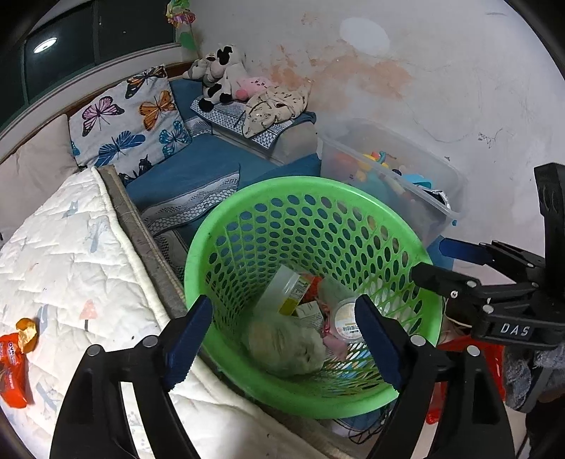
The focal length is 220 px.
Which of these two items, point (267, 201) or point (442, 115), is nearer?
point (267, 201)

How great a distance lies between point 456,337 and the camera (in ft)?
1.99

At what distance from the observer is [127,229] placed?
0.22m

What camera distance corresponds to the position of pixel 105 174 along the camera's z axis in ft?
0.98

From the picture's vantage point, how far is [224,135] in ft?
3.35

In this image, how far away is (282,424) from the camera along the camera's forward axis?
4.53 inches

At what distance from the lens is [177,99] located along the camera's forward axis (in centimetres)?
87.9

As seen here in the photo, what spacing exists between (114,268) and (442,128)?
33.94 inches

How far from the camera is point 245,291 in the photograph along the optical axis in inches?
14.17

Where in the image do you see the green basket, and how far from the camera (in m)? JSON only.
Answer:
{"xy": [219, 226], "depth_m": 0.219}

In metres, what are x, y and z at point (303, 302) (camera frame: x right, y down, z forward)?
(0.037, 0.107, 0.362)

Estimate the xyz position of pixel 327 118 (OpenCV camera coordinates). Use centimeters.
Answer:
(19.2, -51.1, 79.4)

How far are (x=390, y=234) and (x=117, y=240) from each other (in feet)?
1.12

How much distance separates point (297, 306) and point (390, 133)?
2.207ft

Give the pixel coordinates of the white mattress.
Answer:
(70, 255)

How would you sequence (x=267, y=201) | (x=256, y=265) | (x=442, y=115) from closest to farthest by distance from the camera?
(x=267, y=201) < (x=256, y=265) < (x=442, y=115)

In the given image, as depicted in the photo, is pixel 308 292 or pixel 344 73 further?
pixel 344 73

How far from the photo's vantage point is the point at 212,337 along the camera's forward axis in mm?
145

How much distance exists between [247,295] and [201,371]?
245 millimetres
